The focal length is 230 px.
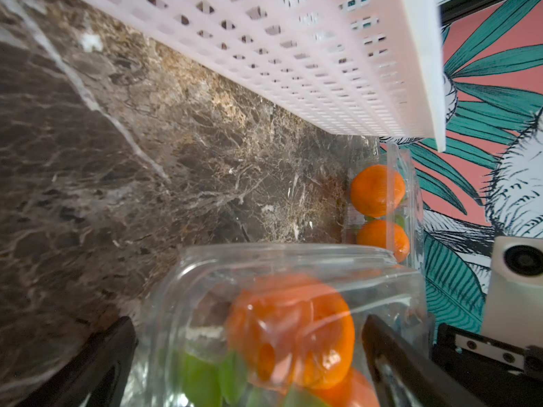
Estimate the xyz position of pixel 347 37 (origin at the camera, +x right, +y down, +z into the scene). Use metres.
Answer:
(0.027, -0.056, 0.085)

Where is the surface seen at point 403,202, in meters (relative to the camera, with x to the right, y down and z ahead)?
(0.163, -0.001, 0.312)

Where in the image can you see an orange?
(290, 325)

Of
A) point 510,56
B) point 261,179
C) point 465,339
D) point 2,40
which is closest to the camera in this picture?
point 2,40

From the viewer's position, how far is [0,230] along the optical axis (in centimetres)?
6.3

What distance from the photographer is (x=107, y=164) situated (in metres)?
0.089

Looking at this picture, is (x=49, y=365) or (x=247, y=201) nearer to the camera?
(x=49, y=365)

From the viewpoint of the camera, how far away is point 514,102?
47.3 centimetres

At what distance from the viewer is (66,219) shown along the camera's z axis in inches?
3.03

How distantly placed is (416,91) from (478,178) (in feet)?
1.712

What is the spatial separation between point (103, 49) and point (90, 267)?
84mm

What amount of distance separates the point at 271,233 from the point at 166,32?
13.5cm

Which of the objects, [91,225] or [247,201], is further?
[247,201]

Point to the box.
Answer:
(194, 279)

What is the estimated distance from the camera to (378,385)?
0.093 metres

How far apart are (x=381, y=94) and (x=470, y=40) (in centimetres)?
54.6

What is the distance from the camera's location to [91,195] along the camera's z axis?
0.084m

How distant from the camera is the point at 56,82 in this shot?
0.075 m

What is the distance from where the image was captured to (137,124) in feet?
0.327
